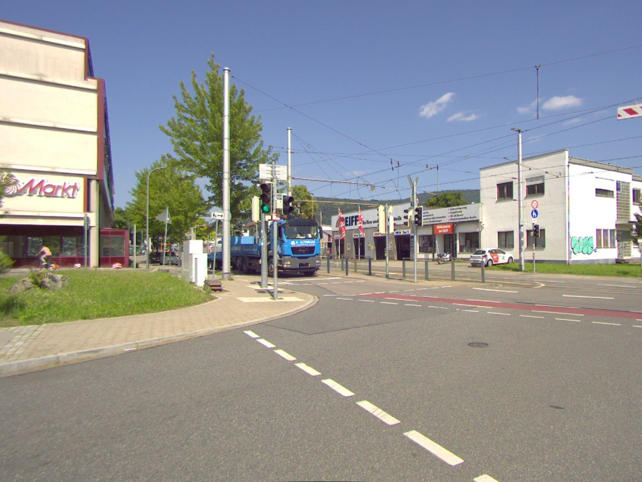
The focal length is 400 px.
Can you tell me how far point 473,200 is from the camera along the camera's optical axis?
37975 millimetres

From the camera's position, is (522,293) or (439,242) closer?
(522,293)

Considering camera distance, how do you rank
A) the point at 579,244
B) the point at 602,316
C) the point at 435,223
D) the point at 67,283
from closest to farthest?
the point at 602,316, the point at 67,283, the point at 579,244, the point at 435,223

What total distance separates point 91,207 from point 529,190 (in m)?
38.2

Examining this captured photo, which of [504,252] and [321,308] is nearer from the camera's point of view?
[321,308]

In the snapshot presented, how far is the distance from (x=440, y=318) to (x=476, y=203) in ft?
106

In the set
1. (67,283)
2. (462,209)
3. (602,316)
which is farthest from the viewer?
(462,209)

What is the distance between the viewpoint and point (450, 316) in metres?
8.47

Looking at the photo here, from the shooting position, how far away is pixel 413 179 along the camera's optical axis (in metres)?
17.9

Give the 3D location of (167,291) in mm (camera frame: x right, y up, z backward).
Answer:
(-4091, -1303, -10590)

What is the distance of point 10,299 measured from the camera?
757 cm

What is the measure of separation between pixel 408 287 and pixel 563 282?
7801 mm

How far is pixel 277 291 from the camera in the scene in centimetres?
1246

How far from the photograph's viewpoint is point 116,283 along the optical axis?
444 inches

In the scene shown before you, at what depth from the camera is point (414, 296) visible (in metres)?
11.8

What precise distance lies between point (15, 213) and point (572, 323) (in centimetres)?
3746

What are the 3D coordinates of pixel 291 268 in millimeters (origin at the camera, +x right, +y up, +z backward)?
(-1522, -1370, -20776)

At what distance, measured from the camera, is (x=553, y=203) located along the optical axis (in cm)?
3154

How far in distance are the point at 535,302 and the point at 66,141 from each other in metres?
36.1

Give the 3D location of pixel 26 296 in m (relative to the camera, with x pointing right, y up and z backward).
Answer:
(-6.15, -1.11, -8.32)

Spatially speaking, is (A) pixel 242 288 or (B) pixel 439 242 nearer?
(A) pixel 242 288

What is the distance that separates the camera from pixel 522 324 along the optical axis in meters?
7.77

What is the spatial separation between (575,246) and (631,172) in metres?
14.7
